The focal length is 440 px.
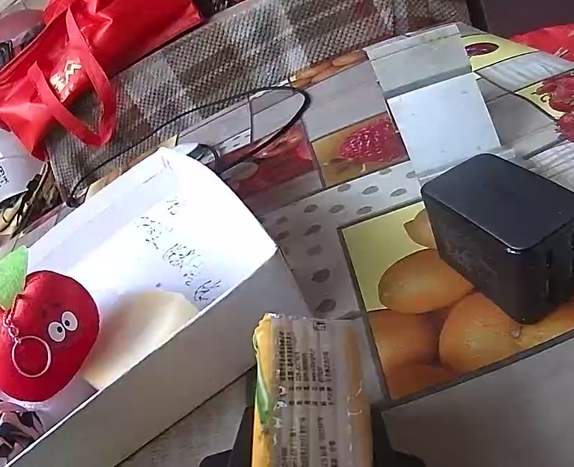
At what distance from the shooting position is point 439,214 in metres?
0.159

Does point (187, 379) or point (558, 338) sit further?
point (187, 379)

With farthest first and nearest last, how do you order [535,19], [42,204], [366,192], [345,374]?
[42,204] → [535,19] → [366,192] → [345,374]

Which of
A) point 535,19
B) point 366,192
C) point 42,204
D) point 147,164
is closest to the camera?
point 366,192

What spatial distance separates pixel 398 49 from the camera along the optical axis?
0.215 m

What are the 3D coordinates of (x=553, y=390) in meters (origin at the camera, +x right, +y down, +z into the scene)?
(0.081, 0.045, 0.108)

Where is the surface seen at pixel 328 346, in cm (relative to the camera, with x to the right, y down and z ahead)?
(1.1, 2.9, 11.0)

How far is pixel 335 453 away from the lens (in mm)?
83

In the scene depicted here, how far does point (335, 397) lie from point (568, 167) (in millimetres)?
171

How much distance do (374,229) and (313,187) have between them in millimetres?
71

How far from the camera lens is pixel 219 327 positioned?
153 millimetres

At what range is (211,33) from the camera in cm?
56.9

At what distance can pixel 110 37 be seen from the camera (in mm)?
545

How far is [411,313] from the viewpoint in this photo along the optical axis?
160 mm

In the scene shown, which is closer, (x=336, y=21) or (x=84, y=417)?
(x=84, y=417)

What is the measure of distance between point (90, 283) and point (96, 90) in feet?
1.203

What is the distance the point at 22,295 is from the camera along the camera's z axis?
170mm

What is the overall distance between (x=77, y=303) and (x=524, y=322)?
18.4 cm

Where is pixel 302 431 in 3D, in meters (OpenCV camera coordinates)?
(0.003, 0.043, 0.088)

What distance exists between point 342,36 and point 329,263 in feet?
1.456

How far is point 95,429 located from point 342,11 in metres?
0.552

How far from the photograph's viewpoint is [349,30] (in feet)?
1.768
